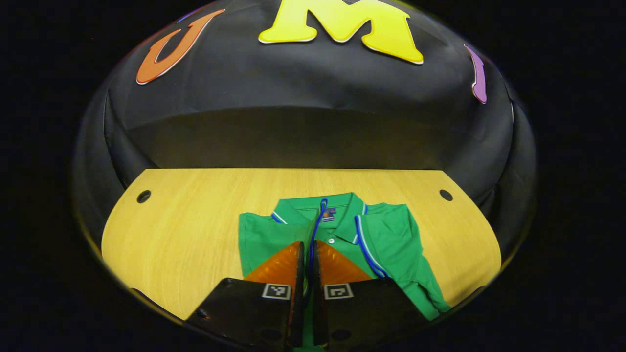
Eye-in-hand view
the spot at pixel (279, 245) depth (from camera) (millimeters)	202
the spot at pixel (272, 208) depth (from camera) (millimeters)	274
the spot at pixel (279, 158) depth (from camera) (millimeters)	360
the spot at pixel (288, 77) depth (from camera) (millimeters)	228
